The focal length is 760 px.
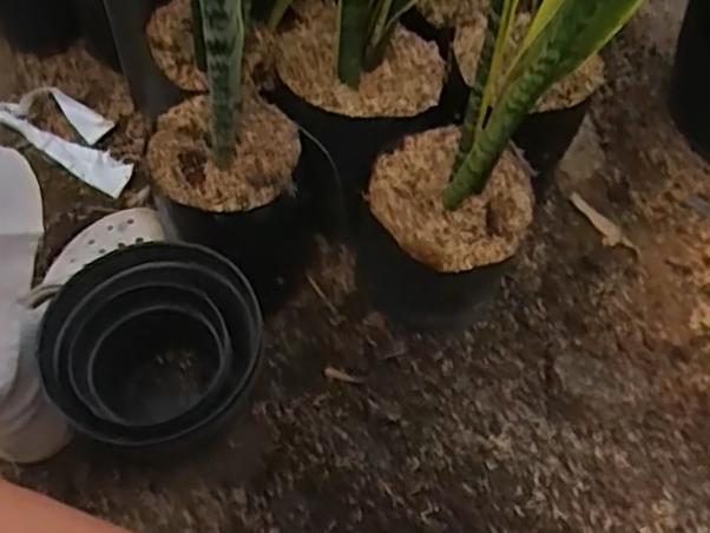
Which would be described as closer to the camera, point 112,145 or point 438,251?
point 438,251

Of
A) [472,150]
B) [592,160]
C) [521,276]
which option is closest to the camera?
[472,150]

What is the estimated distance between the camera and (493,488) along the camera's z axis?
23.55 inches

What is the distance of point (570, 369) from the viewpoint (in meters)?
0.714

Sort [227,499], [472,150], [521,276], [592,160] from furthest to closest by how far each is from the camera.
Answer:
[592,160] → [521,276] → [227,499] → [472,150]

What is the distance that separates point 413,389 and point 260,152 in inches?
10.51

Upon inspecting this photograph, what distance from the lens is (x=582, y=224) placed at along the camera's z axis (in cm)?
85.0

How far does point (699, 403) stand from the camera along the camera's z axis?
73.5 centimetres

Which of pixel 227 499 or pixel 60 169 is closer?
pixel 227 499

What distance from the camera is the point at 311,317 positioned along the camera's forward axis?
0.783 metres

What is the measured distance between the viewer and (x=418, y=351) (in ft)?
2.483

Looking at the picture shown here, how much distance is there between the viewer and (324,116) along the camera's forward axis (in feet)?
2.324

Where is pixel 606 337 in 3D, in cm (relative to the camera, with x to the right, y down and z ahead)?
(25.4, 7.2, 76.8)

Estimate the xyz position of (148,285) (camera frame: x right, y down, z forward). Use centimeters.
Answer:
(-17.2, 1.6, 63.4)

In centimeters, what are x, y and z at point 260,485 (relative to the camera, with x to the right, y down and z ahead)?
(-8.8, 20.3, 70.7)

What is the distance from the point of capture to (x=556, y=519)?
57.7 cm

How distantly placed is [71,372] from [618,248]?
570 mm

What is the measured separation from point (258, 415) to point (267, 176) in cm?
23.5

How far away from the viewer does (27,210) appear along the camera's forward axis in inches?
21.91

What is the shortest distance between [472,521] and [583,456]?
0.406 ft

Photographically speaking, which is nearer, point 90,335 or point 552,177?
point 90,335

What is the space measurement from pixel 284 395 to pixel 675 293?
0.426 meters

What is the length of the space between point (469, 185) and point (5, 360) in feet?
1.298
